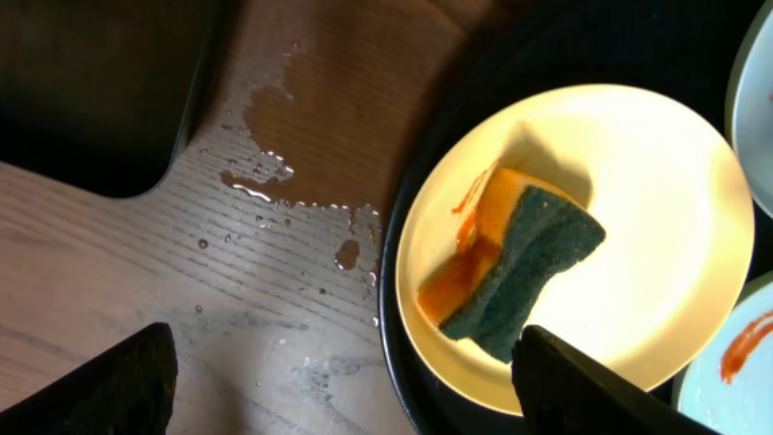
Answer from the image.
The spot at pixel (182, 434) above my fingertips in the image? No.
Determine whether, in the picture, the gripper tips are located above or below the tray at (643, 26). In the picture, the gripper tips are below the tray at (643, 26).
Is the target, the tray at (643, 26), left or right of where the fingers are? Looks like right.
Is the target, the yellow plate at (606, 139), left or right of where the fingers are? Looks like right.
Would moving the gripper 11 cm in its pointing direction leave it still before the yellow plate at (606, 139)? yes
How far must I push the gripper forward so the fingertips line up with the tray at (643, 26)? Still 0.153 m.
